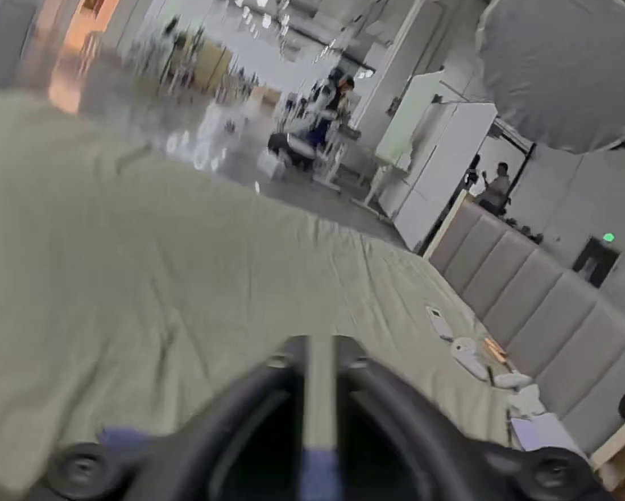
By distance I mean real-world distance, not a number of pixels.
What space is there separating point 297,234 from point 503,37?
1229mm

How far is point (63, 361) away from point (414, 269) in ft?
3.955

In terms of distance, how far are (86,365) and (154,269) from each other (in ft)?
0.814

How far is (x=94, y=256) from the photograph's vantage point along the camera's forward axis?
479 mm

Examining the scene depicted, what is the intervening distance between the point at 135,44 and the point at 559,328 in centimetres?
703.4

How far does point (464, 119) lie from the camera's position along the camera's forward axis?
3.079 m

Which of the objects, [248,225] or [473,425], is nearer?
[473,425]

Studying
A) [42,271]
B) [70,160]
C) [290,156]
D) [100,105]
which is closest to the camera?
[42,271]

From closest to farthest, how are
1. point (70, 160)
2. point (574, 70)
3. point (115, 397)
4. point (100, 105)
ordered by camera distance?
point (115, 397) → point (70, 160) → point (574, 70) → point (100, 105)

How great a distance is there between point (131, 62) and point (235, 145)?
347.8cm

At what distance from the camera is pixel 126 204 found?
66.1 cm

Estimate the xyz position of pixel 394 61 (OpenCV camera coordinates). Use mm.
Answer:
(1514, -3420, 5115)

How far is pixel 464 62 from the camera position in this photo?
5087mm

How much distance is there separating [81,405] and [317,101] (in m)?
4.289

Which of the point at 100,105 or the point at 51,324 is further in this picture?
the point at 100,105

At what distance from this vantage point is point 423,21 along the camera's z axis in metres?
4.795

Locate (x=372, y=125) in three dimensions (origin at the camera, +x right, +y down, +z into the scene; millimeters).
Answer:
(1110, -2269, 5553)

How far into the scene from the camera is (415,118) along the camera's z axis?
3.960m

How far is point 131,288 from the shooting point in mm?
474

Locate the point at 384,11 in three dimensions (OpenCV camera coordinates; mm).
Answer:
(1568, -5140, 5616)

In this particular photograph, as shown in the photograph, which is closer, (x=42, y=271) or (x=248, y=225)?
(x=42, y=271)

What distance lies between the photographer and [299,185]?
11.868ft

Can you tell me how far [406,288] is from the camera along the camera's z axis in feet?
3.480
